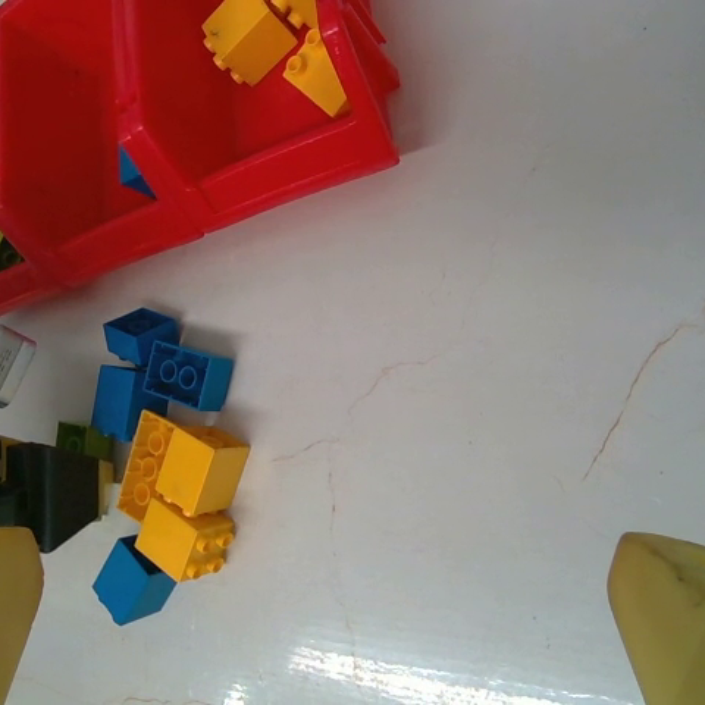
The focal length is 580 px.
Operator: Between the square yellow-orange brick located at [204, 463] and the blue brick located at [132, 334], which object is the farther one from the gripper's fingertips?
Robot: the blue brick
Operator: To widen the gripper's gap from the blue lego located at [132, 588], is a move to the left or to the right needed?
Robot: right
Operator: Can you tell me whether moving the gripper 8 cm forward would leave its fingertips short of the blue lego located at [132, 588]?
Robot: yes
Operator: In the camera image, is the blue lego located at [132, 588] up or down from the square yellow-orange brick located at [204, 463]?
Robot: down
